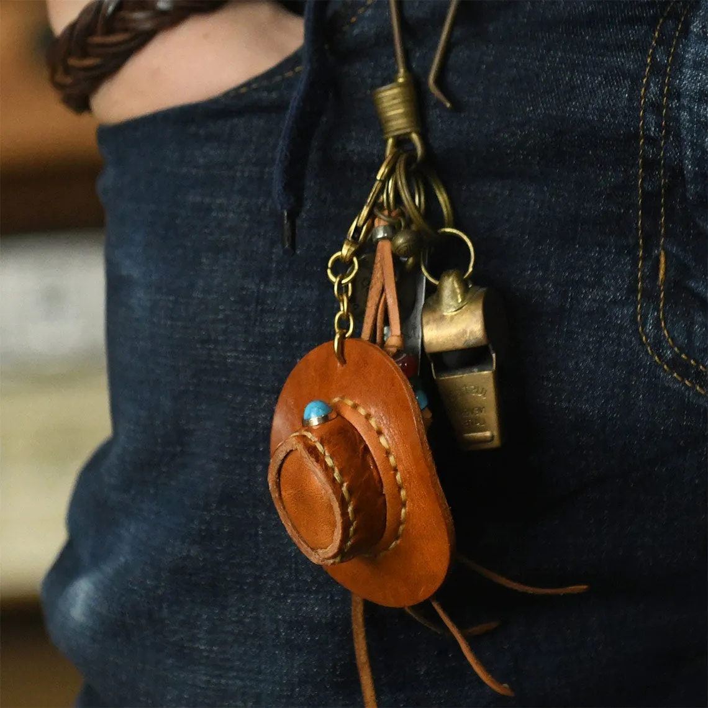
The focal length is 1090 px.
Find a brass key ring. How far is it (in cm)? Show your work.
Pixel: (415, 202)
Endpoints: (400, 157), (446, 228)
Size in the image = √((446 - 400)² + (228 - 157)²) = 85 px
Real size ≈ 2.4 cm
Depth = focal length · real size / size in the image = 1090 · 2.4 / 85 = 30.8 cm
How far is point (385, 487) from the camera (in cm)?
29.0
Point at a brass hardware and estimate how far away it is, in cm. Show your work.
Pixel: (466, 357)
Endpoints: (454, 271), (479, 449)
Size in the image = √((479 - 454)² + (449 - 271)²) = 180 px
Real size ≈ 5.0 cm
Depth = focal length · real size / size in the image = 1090 · 5.0 / 180 = 30.3 cm
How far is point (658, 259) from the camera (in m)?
0.31
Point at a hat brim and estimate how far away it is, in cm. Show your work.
Pixel: (395, 464)
Endpoints: (332, 343), (425, 598)
Size in the image = √((425 - 332)² + (598 - 343)²) = 271 px
Real size ≈ 7.3 cm
Depth = focal length · real size / size in the image = 1090 · 7.3 / 271 = 29.4 cm
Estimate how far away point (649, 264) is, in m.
0.31
